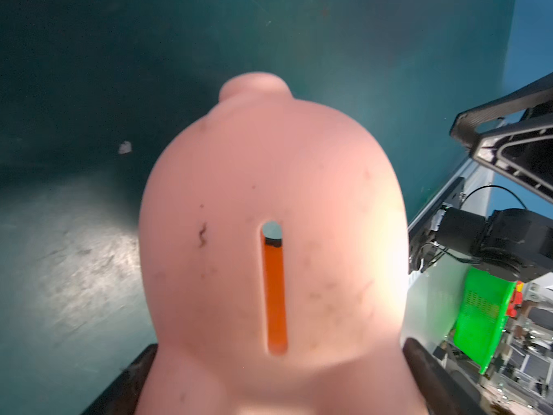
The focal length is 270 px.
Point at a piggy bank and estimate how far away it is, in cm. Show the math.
Pixel: (279, 172)
Edges: (139, 244), (407, 244)
Size in pixels = 407 - 139 = 268 px
True size ≈ 7.8 cm
Depth = focal length × true size / size in pixels = 270 × 7.8 / 268 = 7.9 cm
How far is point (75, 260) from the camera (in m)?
0.141
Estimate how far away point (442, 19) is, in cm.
31.1
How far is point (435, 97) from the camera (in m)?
0.352
